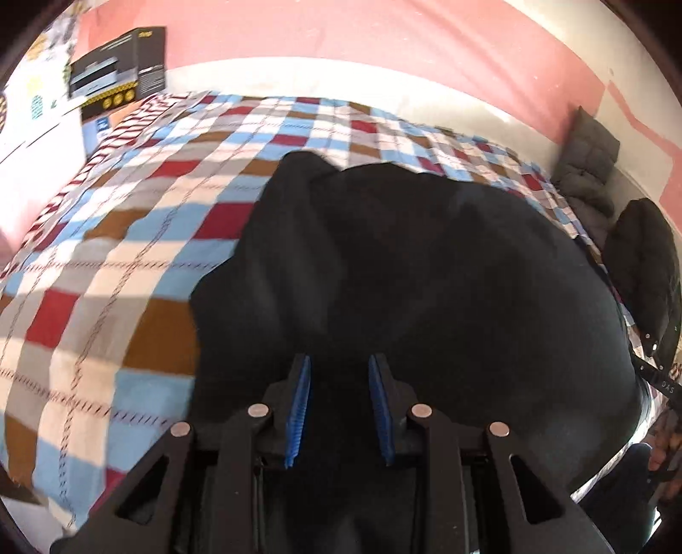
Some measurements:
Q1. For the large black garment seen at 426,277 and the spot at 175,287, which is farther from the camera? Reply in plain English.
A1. Farther: the spot at 175,287

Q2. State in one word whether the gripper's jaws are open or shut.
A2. Open

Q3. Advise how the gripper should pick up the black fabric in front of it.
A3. Pinch a raised fold gently

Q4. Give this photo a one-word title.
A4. Bedroom

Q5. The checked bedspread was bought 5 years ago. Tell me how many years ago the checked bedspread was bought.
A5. The checked bedspread was bought 5 years ago.

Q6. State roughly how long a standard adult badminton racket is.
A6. About 67 centimetres

